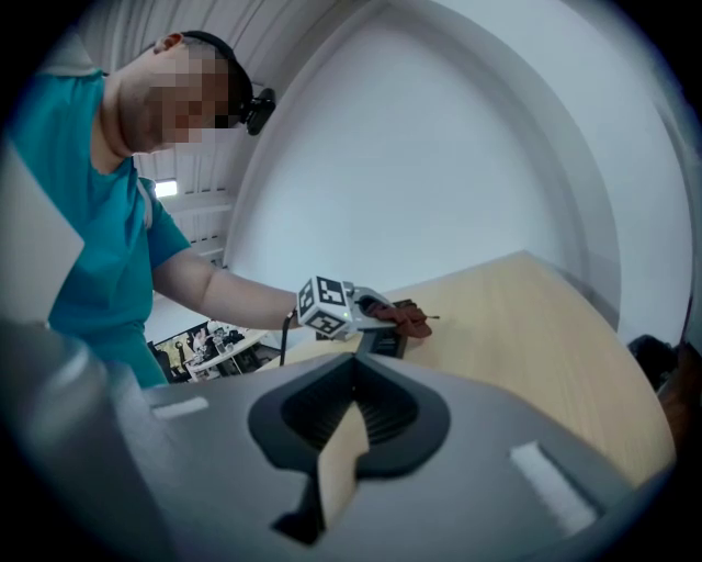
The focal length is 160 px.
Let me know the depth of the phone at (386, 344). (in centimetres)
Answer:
About 33.0 centimetres.
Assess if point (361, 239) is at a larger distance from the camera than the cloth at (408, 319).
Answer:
yes
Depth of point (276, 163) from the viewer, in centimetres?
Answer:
Somewhere near 133.1 centimetres.
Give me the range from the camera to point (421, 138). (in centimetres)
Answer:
Maybe 62.9 centimetres.
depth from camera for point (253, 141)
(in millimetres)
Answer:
Roughly 1339 millimetres.
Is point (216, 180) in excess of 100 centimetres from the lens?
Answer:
yes
